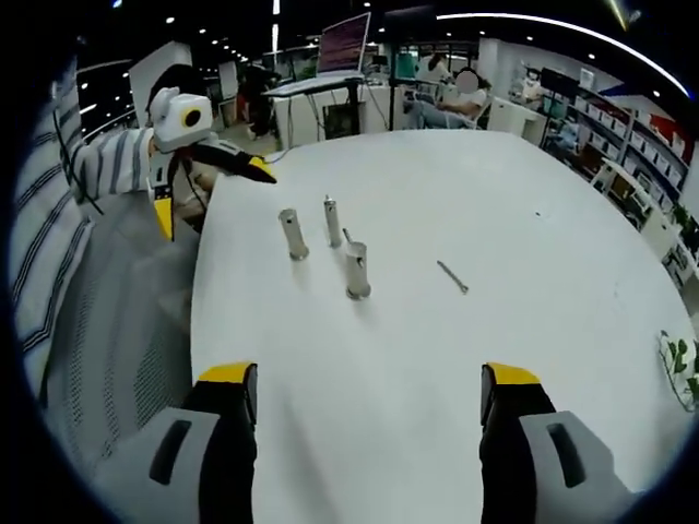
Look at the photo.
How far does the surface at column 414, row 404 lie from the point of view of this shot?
Roughly 6.5 inches.

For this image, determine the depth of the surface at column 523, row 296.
It's about 9.1 inches away.

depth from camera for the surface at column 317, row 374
Its depth is about 7.3 inches.

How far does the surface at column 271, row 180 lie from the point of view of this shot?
Depth: 10.7 inches.

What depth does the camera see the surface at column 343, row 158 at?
The depth is 18.7 inches.

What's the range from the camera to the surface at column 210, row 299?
Around 9.4 inches.

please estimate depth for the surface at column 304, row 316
Looks like 8.9 inches.

